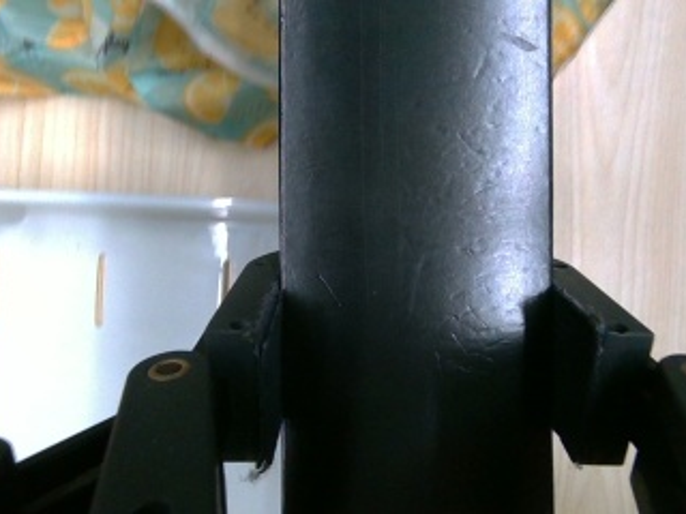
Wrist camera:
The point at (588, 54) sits 212 millimeters from the camera.
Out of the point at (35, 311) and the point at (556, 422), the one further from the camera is the point at (35, 311).
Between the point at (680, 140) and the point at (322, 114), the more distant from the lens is the point at (680, 140).
